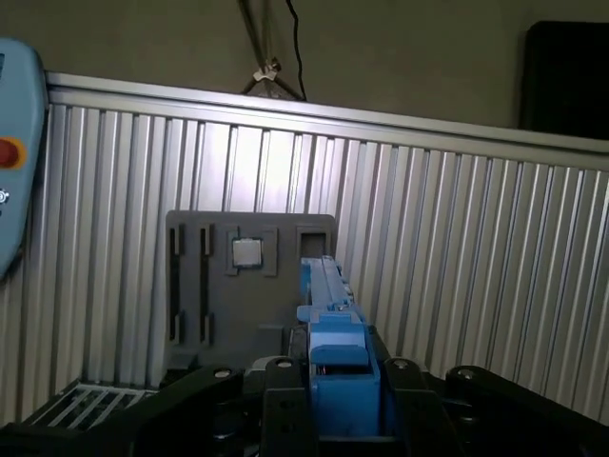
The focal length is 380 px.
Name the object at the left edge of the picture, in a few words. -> blue control pendant with a red button
If I'm looking through this camera, how far away is the spot at <13, 128>? A rough figure will do. -> roughly 416 millimetres
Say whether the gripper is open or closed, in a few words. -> closed around an object
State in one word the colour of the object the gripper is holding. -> Blue
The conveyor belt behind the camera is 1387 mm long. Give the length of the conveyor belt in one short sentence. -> The conveyor belt is 1387 mm long.
Which is the more distant of the spot seen at <335, 333> and the spot at <470, 288>? -> the spot at <470, 288>
Which object has the greater depth, the spot at <174, 27> or the spot seen at <343, 372>? -> the spot at <174, 27>
